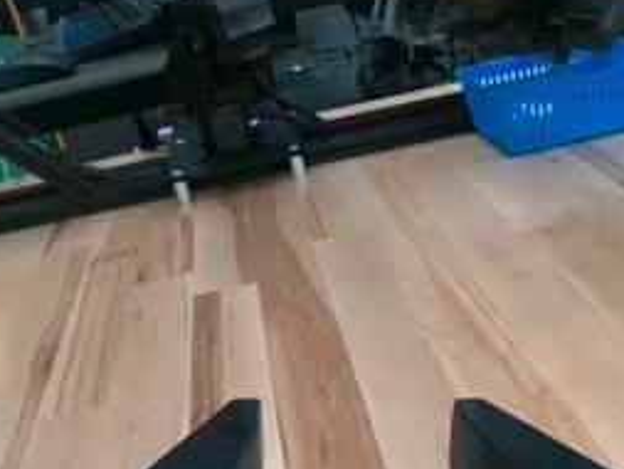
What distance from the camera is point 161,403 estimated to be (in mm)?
423

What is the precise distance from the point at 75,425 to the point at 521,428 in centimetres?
36.9

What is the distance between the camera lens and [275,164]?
0.74 metres

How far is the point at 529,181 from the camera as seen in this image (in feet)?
2.05

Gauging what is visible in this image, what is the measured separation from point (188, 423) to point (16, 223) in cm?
41.2

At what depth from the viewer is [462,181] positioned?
0.64 meters

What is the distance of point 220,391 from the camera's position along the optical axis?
42.5 centimetres

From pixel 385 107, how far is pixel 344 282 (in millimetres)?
329

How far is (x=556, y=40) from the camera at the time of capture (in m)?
0.59

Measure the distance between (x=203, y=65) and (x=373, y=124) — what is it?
18.0cm

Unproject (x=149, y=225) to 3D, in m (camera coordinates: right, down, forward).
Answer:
(-0.139, -0.007, 0.685)

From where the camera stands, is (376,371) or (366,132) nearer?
(376,371)

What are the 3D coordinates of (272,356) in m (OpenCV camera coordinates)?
(-0.022, 0.069, 0.449)

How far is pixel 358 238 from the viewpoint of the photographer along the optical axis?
1.912 ft

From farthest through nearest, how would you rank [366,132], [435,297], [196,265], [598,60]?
[366,132], [598,60], [196,265], [435,297]

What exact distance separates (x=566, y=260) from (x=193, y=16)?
37.1cm

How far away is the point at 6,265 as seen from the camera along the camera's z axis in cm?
65.9

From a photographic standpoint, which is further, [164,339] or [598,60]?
[598,60]

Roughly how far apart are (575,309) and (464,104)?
0.38 m

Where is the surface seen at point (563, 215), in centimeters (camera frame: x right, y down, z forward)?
(17.2, -1.2, 55.1)

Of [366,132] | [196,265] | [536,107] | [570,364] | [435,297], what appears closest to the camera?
[570,364]

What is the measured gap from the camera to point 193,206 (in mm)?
712

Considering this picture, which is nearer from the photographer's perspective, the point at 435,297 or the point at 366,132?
the point at 435,297
